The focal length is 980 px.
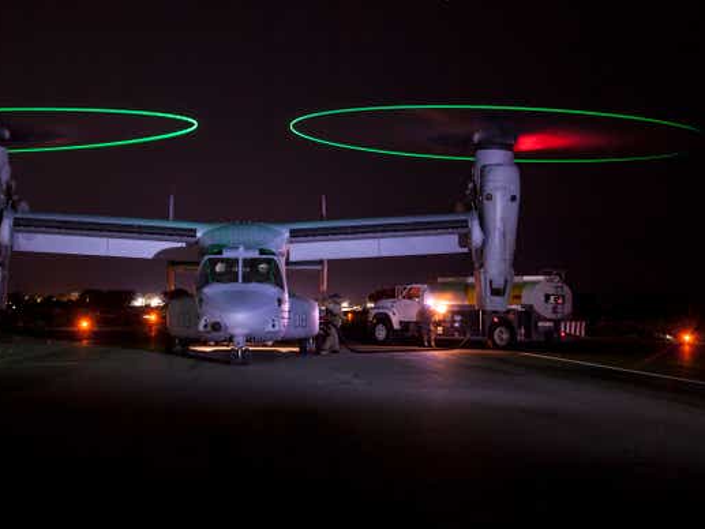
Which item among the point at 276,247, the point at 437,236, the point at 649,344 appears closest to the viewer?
the point at 276,247

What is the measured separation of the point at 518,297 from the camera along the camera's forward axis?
3891cm

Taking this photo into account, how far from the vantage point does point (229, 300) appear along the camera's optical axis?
71.5 feet

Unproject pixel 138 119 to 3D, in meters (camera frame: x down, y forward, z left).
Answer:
(-3.24, 21.65, 4.77)

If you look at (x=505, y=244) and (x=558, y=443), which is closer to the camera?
(x=558, y=443)

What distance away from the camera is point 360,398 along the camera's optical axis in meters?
15.2

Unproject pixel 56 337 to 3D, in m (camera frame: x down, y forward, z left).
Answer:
(2.96, 39.26, 11.97)

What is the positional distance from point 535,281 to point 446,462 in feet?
98.7

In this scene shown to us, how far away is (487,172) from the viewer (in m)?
28.6

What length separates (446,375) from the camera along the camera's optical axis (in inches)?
810

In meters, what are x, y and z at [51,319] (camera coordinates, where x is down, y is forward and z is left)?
(3.76, 65.96, 20.49)

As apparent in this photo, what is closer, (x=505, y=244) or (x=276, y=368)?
(x=276, y=368)

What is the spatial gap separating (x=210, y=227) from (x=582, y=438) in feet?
60.0

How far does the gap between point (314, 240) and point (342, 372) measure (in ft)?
29.5

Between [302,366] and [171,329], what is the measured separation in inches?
172

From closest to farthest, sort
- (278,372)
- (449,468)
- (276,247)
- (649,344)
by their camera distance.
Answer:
(449,468), (278,372), (276,247), (649,344)

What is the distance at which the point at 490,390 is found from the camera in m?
17.1

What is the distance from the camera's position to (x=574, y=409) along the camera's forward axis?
14.2 meters

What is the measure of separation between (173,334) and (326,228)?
20.3 feet

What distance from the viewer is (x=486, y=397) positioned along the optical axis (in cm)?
1576

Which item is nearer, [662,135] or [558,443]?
[558,443]

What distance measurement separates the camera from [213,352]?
28.5m

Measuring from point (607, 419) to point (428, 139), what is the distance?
14.8 meters
